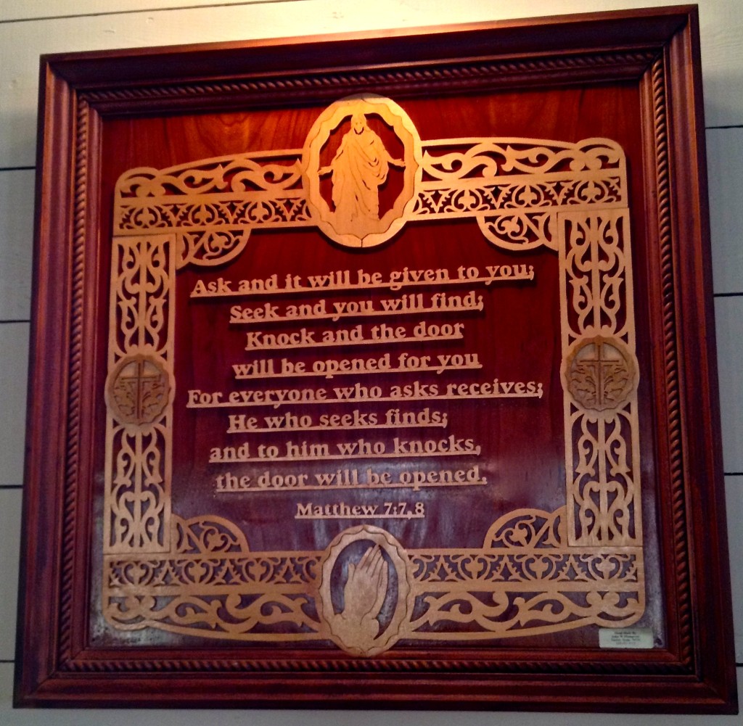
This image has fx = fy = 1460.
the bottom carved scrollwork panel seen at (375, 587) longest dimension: 0.5 m
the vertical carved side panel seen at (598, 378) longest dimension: 0.3 m
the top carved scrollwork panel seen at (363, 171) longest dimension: 0.5 m
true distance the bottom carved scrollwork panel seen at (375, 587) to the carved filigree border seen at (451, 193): 0.4 m
